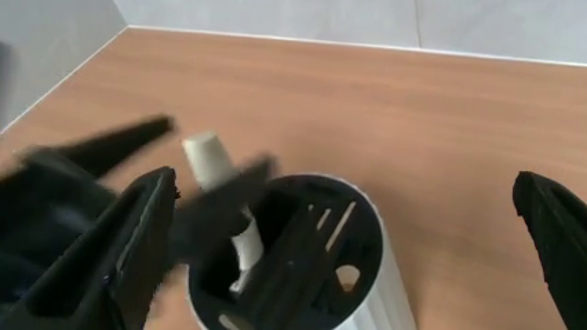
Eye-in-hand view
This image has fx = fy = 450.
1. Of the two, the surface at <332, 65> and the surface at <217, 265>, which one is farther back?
the surface at <332, 65>
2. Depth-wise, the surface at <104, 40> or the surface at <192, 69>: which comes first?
the surface at <192, 69>
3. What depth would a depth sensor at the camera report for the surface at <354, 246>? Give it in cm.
about 29.9 centimeters
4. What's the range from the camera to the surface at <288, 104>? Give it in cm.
about 77.8 centimeters
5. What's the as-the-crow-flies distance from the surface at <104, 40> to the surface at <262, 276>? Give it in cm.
about 101.2 centimeters
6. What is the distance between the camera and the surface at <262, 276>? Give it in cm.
about 30.3 centimeters
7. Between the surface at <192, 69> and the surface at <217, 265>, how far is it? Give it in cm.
about 72.3 centimeters
